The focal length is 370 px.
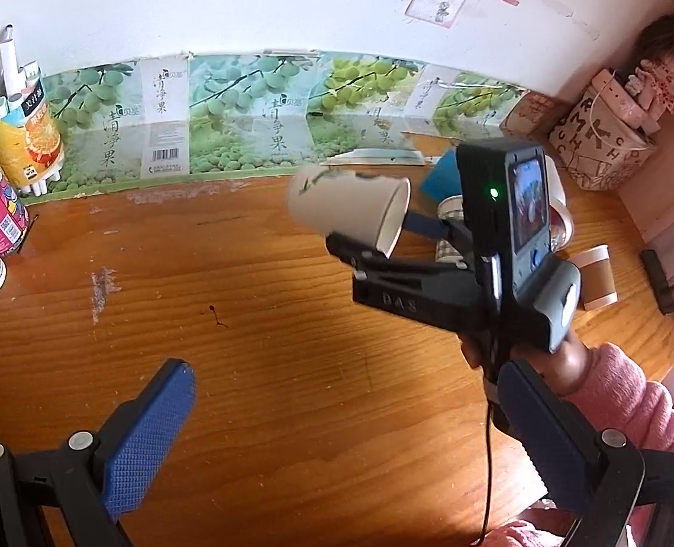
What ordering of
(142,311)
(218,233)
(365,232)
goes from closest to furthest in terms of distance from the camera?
(365,232), (142,311), (218,233)

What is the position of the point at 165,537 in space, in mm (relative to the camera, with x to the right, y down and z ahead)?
(-140, 217, 214)

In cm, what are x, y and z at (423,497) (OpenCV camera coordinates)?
(7.9, 20.8, 28.4)

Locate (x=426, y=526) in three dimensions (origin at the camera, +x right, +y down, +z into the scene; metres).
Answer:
(0.081, 0.235, 0.270)

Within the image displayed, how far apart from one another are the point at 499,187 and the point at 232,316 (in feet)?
0.815

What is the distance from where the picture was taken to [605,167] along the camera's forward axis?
21.19 inches

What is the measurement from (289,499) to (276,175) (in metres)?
0.336

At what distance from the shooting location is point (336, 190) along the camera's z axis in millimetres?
267

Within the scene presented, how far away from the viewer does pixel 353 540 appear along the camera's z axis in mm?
252

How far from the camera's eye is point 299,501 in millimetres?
260

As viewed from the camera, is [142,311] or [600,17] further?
[600,17]

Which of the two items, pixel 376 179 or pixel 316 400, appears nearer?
pixel 376 179

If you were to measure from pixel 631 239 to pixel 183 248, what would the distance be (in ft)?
2.697

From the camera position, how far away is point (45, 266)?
0.282m

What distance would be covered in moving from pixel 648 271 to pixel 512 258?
67.7 centimetres

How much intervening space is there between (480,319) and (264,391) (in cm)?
19.2

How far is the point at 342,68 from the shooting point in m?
0.410

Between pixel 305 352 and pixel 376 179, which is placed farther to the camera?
pixel 305 352

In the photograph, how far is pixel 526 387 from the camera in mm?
89

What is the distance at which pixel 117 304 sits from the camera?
29.2cm

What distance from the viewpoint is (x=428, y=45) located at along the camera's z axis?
401mm

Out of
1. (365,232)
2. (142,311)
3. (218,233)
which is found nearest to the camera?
(365,232)

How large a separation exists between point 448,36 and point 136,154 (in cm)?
42.5
